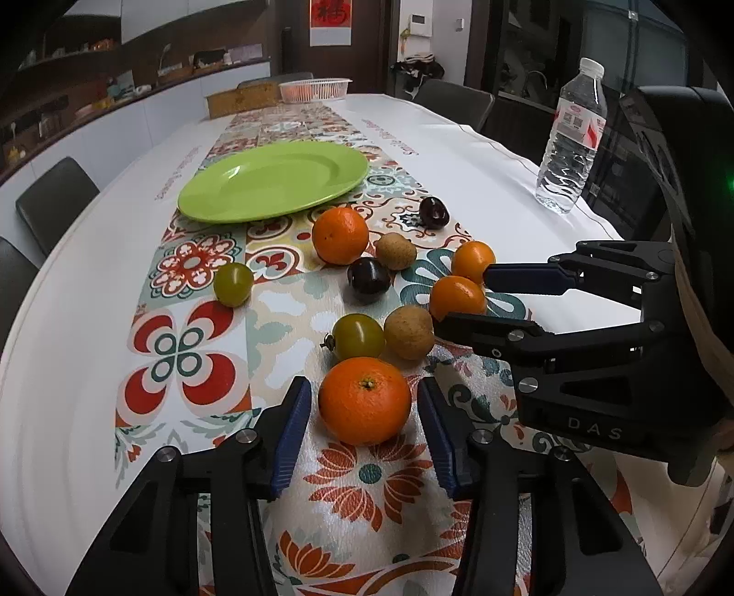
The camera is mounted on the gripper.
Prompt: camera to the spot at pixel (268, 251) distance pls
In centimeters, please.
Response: approximately 21.2 centimeters

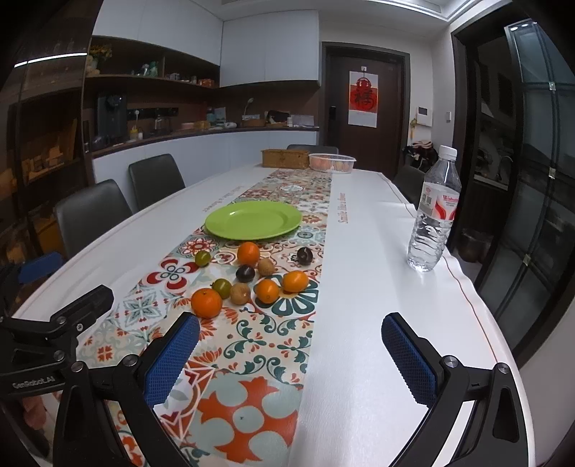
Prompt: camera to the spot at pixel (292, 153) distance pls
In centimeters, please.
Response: approximately 113.1 centimeters

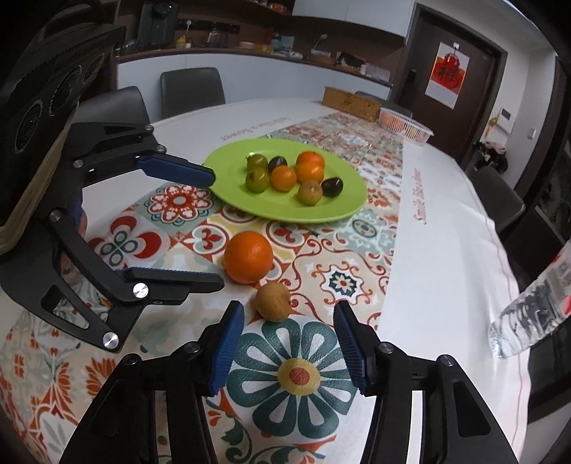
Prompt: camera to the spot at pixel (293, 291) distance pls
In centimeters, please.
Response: approximately 17.7 centimeters

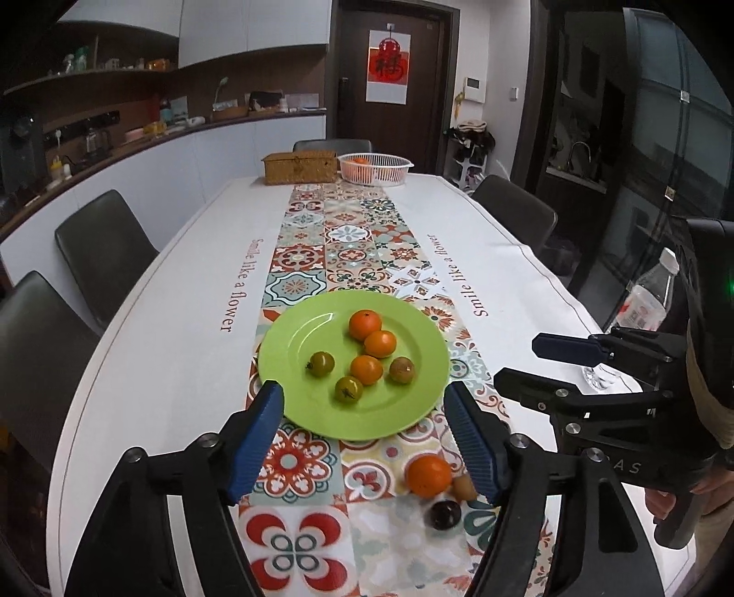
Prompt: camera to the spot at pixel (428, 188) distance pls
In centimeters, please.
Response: approximately 91.8 centimeters

